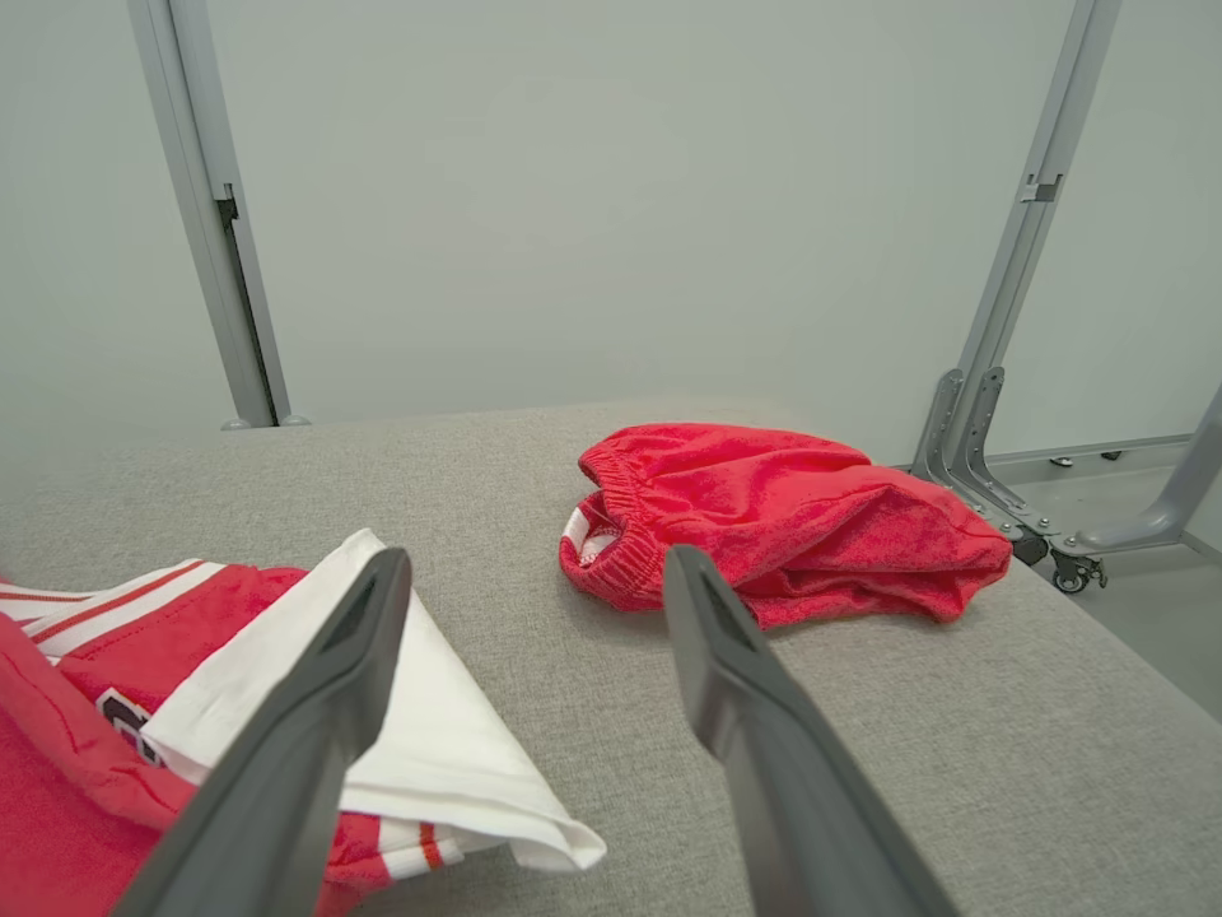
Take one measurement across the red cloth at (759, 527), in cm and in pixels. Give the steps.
Physical size ≈ 18.3 cm
Edges: (579, 505), (1009, 559)
Apparent size = sqrt((1009 - 579)^2 + (559 - 505)^2) = 433 px
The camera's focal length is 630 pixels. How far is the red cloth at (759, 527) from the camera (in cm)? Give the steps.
Depth = focal length * physical size / apparent size = 630 * 18.3 / 433 = 26.6 cm
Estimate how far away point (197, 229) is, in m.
0.667
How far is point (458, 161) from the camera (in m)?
0.678
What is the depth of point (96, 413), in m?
0.744
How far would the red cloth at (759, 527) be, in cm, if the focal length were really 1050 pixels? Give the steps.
Depth = focal length * physical size / apparent size = 1050 * 18.3 / 433 = 44.4 cm
